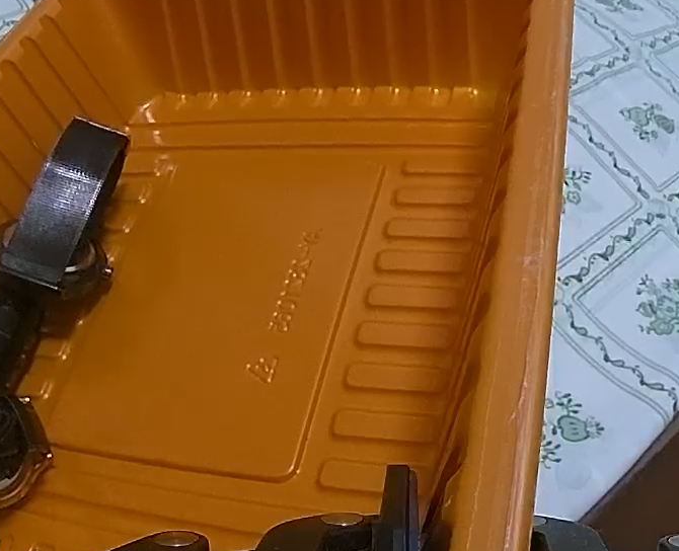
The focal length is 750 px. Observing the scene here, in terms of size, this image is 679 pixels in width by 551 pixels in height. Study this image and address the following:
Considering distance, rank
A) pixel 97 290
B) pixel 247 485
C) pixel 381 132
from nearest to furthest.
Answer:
pixel 247 485, pixel 97 290, pixel 381 132

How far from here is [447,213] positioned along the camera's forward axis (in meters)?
0.242

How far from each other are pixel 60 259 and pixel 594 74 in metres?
0.313

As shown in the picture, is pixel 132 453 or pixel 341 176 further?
pixel 341 176

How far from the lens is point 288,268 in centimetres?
24.0

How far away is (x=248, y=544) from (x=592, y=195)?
24.5 cm

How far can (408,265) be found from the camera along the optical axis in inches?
9.04

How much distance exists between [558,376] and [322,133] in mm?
129

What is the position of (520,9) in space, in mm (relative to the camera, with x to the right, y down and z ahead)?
(62, -95, 253)

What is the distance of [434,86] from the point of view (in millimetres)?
284

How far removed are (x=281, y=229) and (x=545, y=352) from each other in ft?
0.474

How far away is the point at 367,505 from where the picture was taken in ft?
0.595

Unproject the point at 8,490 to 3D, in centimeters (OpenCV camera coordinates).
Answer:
(-9.4, 5.8, 19.2)

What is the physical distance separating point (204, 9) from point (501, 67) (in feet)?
0.393

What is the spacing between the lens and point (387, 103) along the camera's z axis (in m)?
0.285

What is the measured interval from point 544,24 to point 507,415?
4.48 inches

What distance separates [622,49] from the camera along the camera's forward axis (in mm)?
434

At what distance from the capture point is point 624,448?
0.267 m

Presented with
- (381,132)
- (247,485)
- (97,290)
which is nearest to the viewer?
(247,485)

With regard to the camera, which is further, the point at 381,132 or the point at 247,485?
the point at 381,132

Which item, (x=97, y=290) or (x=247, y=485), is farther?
(x=97, y=290)

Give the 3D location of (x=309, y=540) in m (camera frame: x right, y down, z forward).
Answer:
(-0.004, 0.033, 0.092)

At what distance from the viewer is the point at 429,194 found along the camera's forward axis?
0.248 metres
